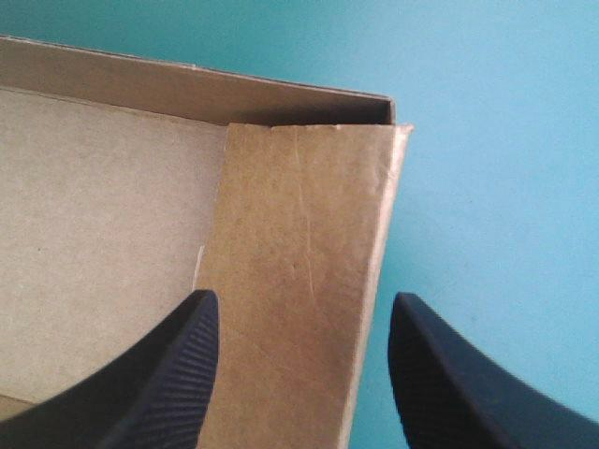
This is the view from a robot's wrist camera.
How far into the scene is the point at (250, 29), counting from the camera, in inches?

10.3 inches

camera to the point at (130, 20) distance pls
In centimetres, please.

27.0 centimetres

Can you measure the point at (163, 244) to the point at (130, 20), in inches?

5.2 inches

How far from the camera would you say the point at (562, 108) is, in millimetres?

240 millimetres

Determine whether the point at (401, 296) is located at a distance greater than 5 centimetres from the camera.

yes

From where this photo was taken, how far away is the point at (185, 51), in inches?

10.5 inches

